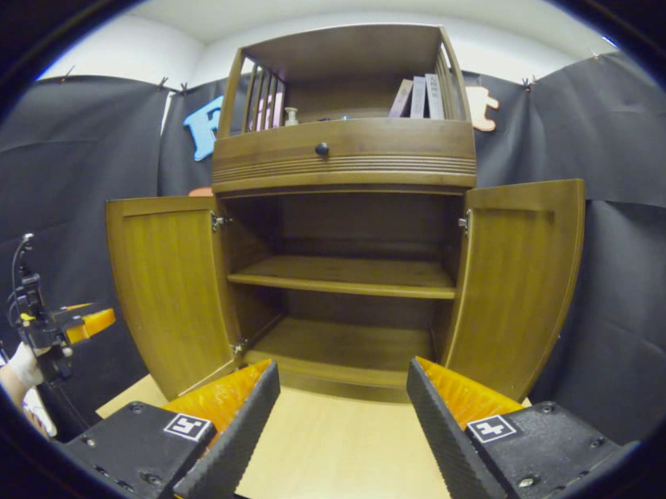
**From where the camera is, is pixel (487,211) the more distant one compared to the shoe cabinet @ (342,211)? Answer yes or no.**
No

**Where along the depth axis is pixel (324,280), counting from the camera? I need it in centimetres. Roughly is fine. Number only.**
56

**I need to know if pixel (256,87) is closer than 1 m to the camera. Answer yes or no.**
Yes

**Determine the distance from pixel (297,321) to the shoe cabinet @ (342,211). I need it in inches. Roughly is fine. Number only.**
19

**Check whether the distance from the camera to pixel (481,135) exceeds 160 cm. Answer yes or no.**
No

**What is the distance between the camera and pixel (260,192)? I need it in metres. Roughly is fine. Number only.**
0.51

